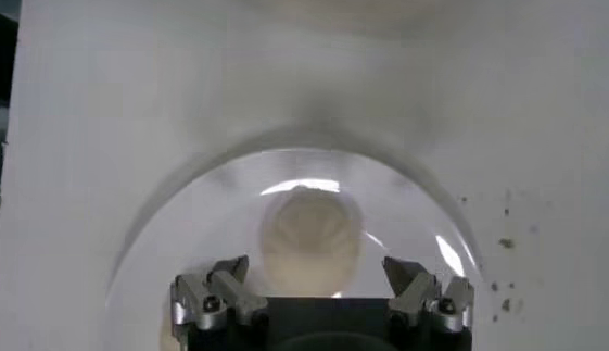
From the bun @ (309,237) to the spot at (341,105) it is 0.122 metres.
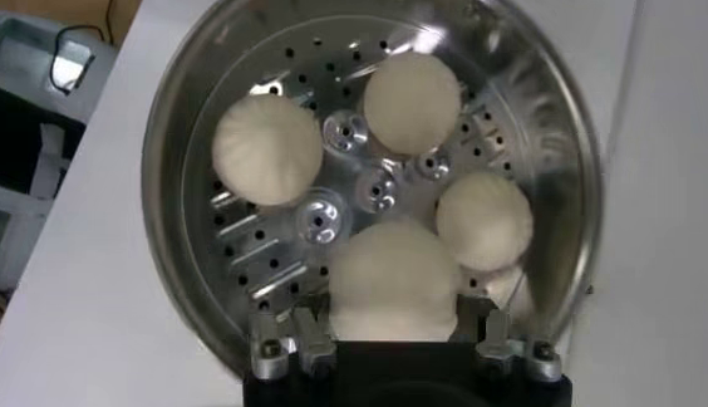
From the steamer @ (187,92) to the spot at (610,84) it is 0.551 metres.
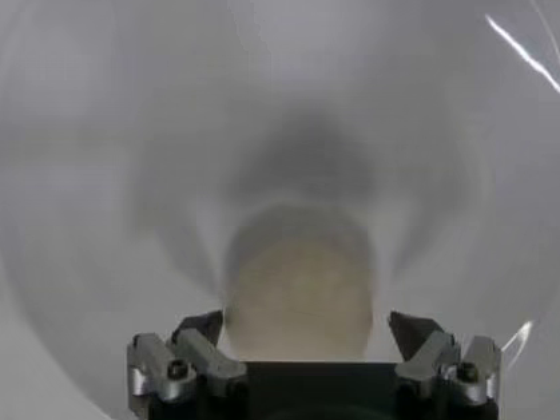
From the spot at (531,372) to the spot at (373,380) it is 0.182 metres.
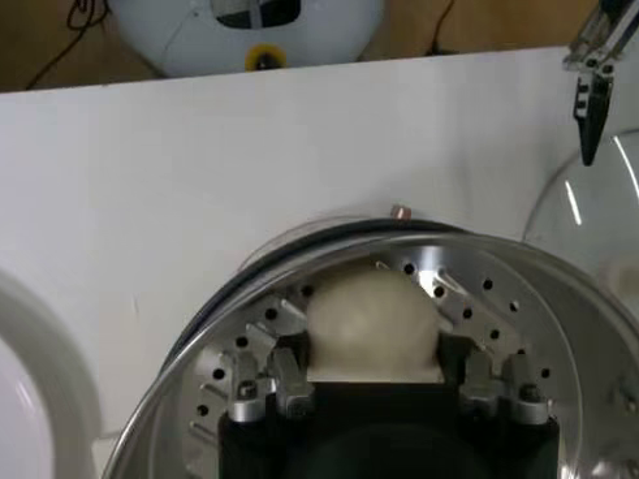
From the spot at (527,199) to the spot at (77,375) it is 0.450 metres.
